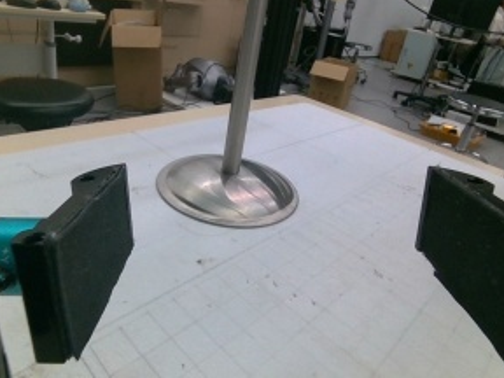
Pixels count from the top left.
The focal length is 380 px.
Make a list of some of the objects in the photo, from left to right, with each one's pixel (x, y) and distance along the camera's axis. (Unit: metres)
- brown cardboard box: [135, 35], 2.115 m
- brown cardboard box: [333, 79], 2.982 m
- brown cardboard box: [391, 48], 4.734 m
- white cabinet: [419, 48], 3.872 m
- brown cardboard box: [445, 132], 2.741 m

